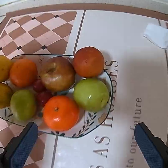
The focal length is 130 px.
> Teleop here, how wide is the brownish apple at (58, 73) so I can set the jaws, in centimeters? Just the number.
5.9
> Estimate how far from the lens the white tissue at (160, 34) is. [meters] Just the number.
0.273
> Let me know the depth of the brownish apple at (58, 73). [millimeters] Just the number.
209
